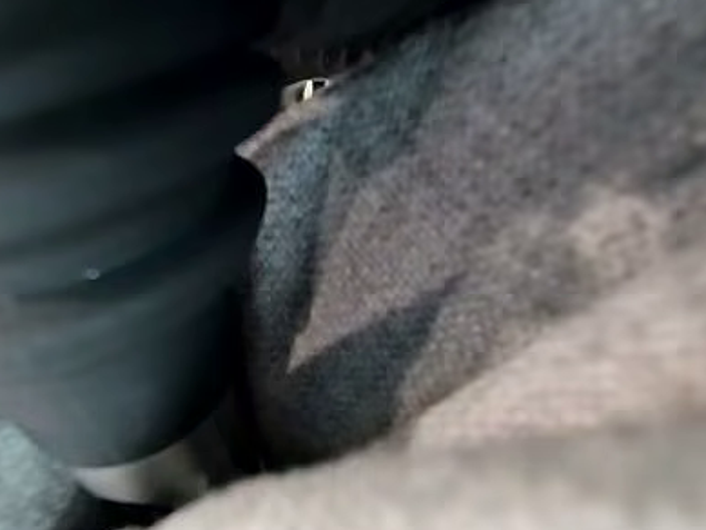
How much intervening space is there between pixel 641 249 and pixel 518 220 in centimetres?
1.3

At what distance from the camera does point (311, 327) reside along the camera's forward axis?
2.85 inches

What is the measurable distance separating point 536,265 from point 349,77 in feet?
0.11

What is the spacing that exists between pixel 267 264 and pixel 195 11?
3.3cm

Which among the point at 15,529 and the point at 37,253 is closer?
the point at 37,253

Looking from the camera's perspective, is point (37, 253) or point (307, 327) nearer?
point (37, 253)

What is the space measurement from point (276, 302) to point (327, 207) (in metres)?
0.01

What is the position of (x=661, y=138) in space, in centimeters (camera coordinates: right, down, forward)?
(3.4, -1.4, 6.3)

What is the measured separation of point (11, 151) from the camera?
0.04 meters

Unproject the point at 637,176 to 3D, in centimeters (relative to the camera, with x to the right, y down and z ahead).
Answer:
(3.2, -1.0, 6.4)

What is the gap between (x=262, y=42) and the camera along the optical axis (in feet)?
0.20

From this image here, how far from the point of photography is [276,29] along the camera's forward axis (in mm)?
63

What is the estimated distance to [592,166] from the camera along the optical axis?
66 mm

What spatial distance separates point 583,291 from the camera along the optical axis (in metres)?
0.07

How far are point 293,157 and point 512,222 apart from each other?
0.03 meters

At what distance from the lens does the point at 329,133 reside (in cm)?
7.2

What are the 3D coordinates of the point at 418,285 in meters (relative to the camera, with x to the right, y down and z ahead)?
(0.008, 0.003, 0.069)

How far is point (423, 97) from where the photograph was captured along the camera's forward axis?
0.232ft

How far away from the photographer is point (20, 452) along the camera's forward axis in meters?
0.07

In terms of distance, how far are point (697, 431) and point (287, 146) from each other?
54mm
